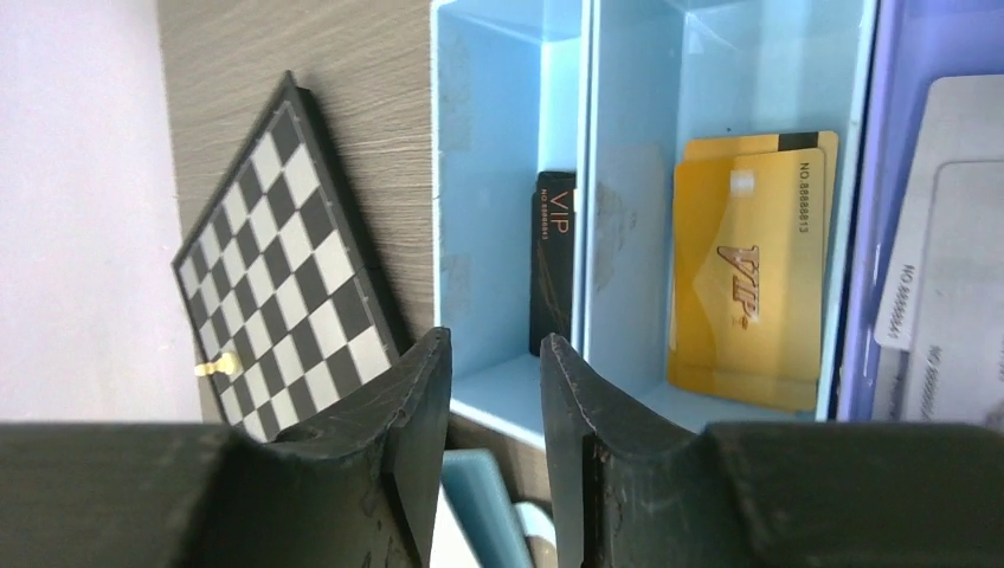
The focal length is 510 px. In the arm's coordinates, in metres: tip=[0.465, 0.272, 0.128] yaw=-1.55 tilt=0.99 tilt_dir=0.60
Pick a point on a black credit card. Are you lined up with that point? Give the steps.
Black credit card: at (553, 260)
Going straight down, the gripper lands at: (567, 324)
Offset right in the image ≈ -0.049 m
Offset up in the image ≈ 0.017 m
Image right, in the arm's axes = (cos(yaw), sin(yaw)) = (cos(-1.55), sin(-1.55)) = (0.021, -1.000)
Image up, in the arm's axes = (-sin(yaw), cos(yaw)) = (1.000, 0.021)
Move = offset right · image right + offset up · image up = -0.049 · (0.021, -1.000) + 0.017 · (1.000, 0.021) = (0.016, 0.049) m
Goal = tip + move = (0.465, 0.272) + (0.016, 0.049) = (0.481, 0.321) m
Length of the move = √(0.016² + 0.049²) = 0.052 m
Lined up (within 0.02 m)? 0.052 ≥ 0.02, so no
